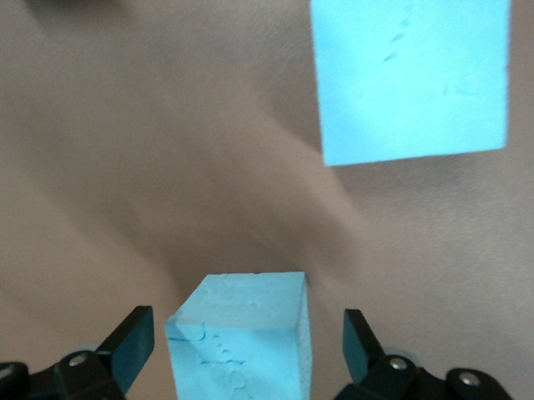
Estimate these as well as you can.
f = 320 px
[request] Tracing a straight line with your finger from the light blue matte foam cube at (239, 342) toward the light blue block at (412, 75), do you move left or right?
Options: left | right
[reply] right
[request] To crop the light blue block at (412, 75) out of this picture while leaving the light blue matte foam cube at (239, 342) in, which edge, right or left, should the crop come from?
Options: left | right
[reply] right
